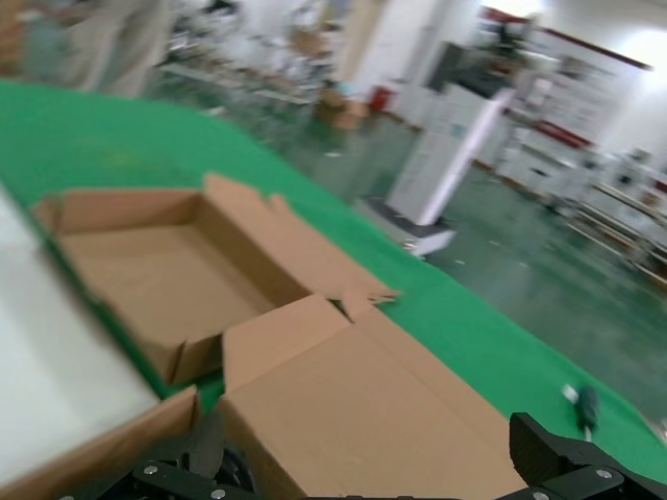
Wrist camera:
What's the distance between the spot at pixel 202,35 and the lid panel at 354,406, in centimeters? Just the number. 499
Next: depth of the spot at pixel 202,35 minus depth of the lid panel at 354,406. Use centimeters. Just the number. 406
Does the camera see the spot at pixel 187,48 from a shorter distance than the spot at pixel 181,333? Nope.
